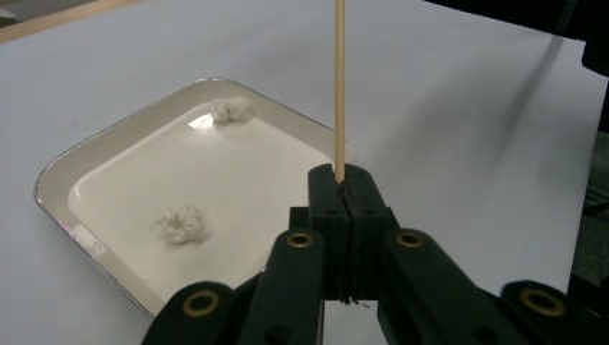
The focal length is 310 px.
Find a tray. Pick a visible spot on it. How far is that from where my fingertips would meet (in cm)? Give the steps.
Where the fingertips would meet: pixel (331, 193), depth ≈ 11.4 cm
Tray: pixel (171, 160), depth ≈ 21.4 cm
Forward = object depth - fingertip depth = 21.4 - 11.4 = 10.0 cm
Right of the fingertips ≈ -10.1 cm
Down from the fingertips ≈ -1.6 cm
Distance = sqrt(forward^2 + right^2 + down^2) = sqrt(10.0^2 + (-10.1)^2 + (-1.6)^2) = 14.3 cm
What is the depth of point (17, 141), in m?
0.22
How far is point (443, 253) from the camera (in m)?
0.07
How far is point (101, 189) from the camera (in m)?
0.20
